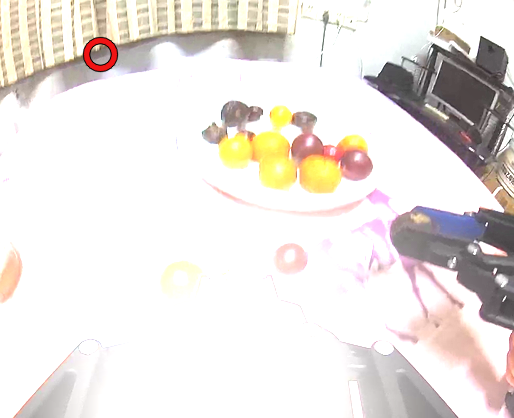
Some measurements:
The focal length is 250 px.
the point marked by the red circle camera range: 0.713m
